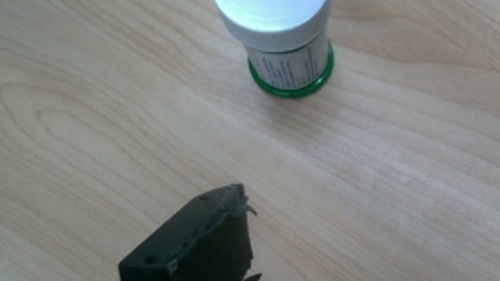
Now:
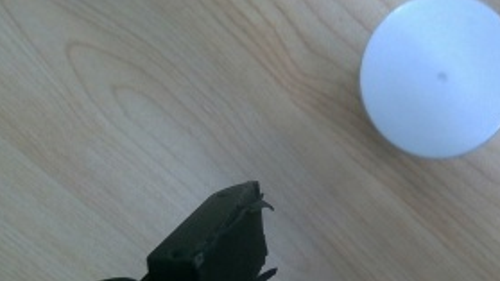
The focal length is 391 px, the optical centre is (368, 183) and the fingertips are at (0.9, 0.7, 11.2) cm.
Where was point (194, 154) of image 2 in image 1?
[111, 154]
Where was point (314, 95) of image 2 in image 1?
[213, 85]
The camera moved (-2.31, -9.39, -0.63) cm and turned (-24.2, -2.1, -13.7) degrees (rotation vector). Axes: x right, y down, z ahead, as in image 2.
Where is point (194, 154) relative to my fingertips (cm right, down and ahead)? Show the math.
In image 1: (111, 154)
Lens distortion: small
Without the rotation = (111, 154) rotated by (24.2, 2.1, 13.7) degrees = (127, -96)
Shift in y = -96 - 154 = -250 px
Pixels from centre = -96 - 183 = -279 px
Depth = (focal length * move down - pixels from centre * move ahead) / shift = (391 * (-9.39) - (-279) * (-0.63)) / (-250) = (-3671.49 - 175.77) / (-250) = -3847.26 / (-250) = 15.4 cm
Right of the camera = (x - centre x) * depth / focal length = (194 - 368) * 15.4 / 391 = -6.9 cm
Down from the camera = (y - centre y) * depth / focal length = (154 - 183) * 15.4 / 391 = -1.1 cm
Offset = (right, down, depth) - fingertips = (-6.9, -1.1, 15.4) - (0.9, 0.7, 11.2) = (-7.8, -1.8, 4.2) cm
Between the fingers? no
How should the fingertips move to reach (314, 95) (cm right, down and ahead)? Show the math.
In image 1: (213, 85)
Lens distortion: small
Without the rotation = (213, 85) rotated by (24.2, 2.1, 13.7) degrees = (249, -166)
Shift in y = -166 - 95 = -261 px
Pixels from centre = -166 - 183 = -349 px
Depth = (focal length * move down - pixels from centre * move ahead) / shift = (391 * (-9.39) - (-349) * (-0.63)) / (-261) = (-3671.49 - 219.87) / (-261) = -3891.36 / (-261) = 14.9 cm
Right of the camera = (x - centre x) * depth / focal length = (314 - 368) * 14.9 / 391 = -2.1 cm
Down from the camera = (y - centre y) * depth / focal length = (95 - 183) * 14.9 / 391 = -3.4 cm
Offset = (right, down, depth) - fingertips = (-2.1, -3.4, 14.9) - (0.9, 0.7, 11.2) = (-3.0, -4.1, 3.7) cm
Between the fingers? no
